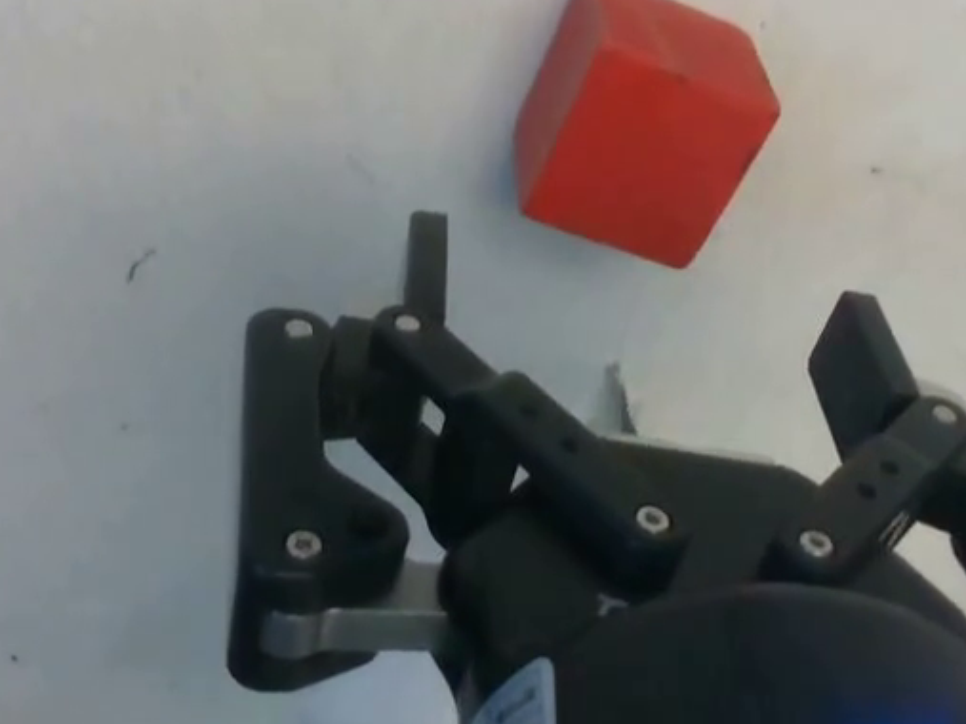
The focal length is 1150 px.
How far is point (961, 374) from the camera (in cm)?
39.3
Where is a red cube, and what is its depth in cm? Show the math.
Pixel: (646, 117)
Edges: (595, 241), (693, 9)
Span in pixels = √((693 − 595)² + (241 − 9)²) = 252 px
Actual span ≈ 6.6 cm
Depth = focal length × actual span ÷ span in pixels = 1150 × 6.6 ÷ 252 = 30.1 cm
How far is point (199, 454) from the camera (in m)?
0.414
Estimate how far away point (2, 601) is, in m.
0.463
